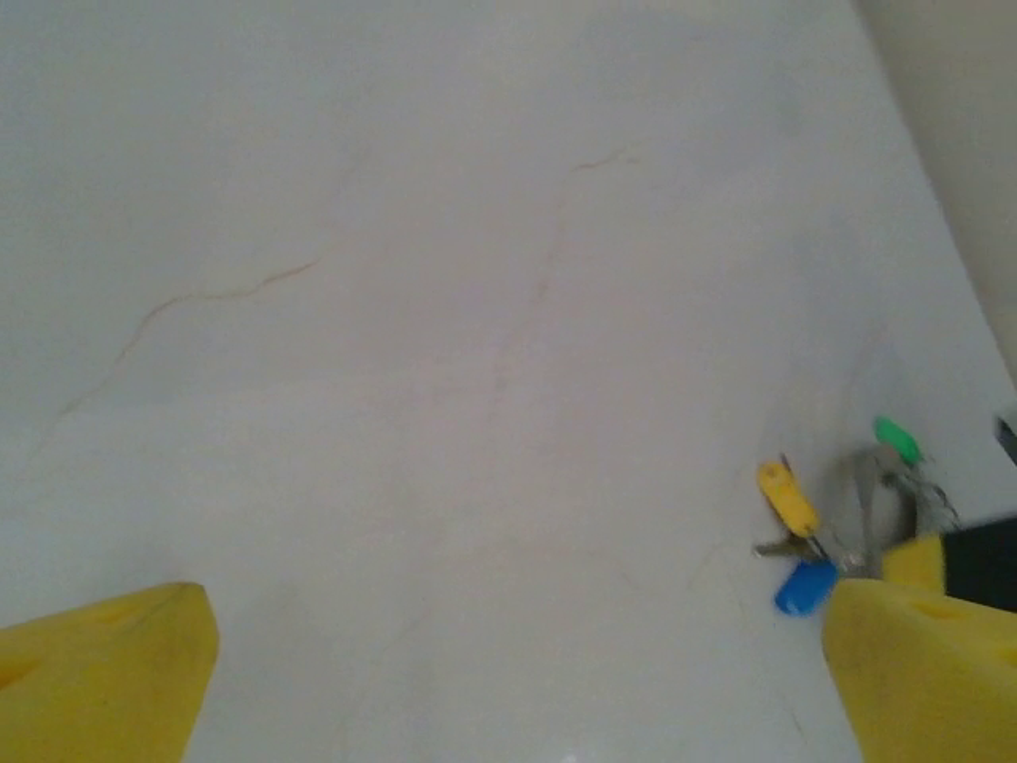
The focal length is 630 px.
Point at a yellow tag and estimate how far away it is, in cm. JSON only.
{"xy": [787, 496], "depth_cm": 38.0}
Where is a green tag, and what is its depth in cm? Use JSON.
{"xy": [897, 436], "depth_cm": 46.4}
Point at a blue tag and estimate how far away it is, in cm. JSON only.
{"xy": [806, 584], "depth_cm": 37.1}
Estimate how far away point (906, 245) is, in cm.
56.8
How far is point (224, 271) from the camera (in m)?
0.265
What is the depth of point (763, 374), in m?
0.418
